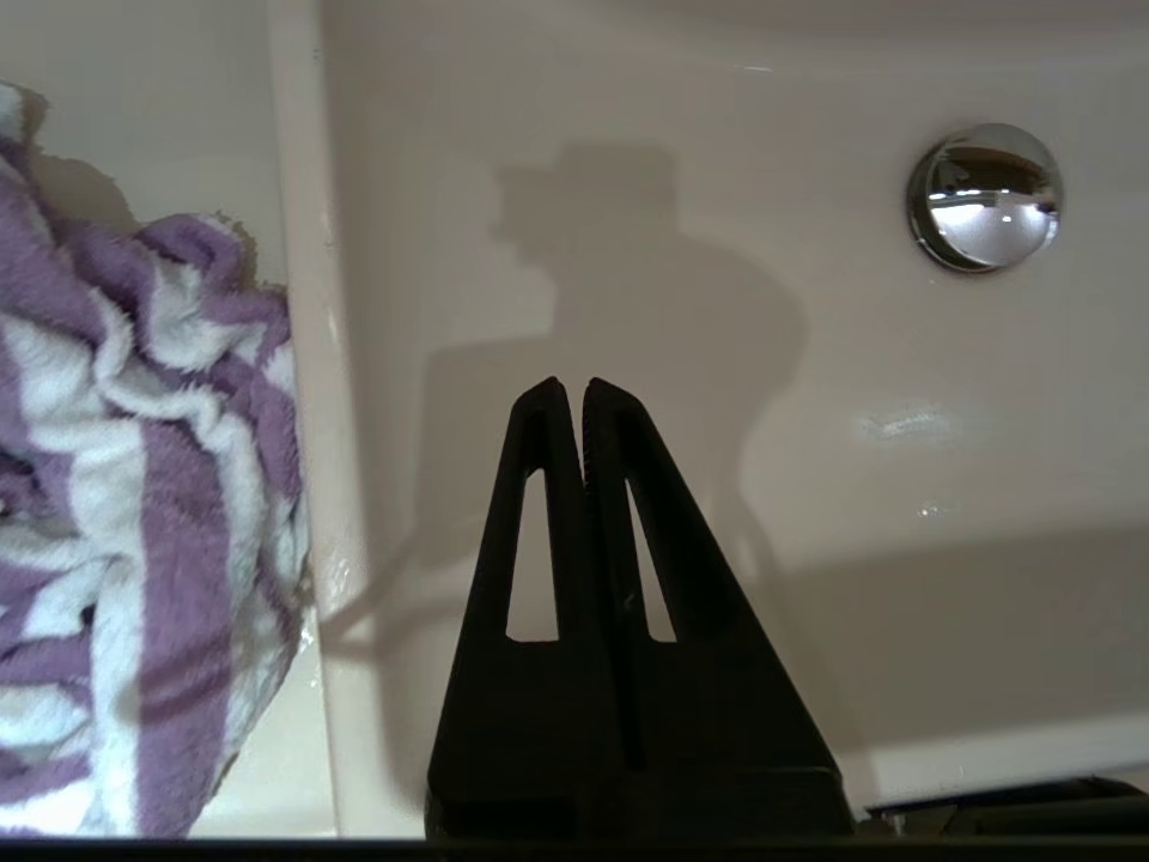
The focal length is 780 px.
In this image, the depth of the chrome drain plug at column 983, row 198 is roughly 33.3cm.
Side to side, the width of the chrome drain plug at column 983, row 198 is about 6.8cm.
